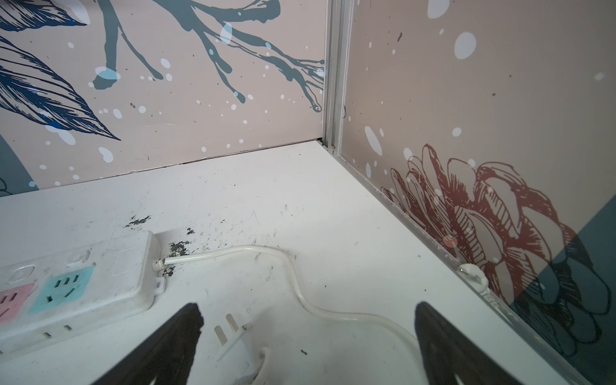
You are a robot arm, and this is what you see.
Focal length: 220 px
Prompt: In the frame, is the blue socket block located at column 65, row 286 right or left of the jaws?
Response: Left

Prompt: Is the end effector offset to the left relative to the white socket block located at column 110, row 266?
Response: No

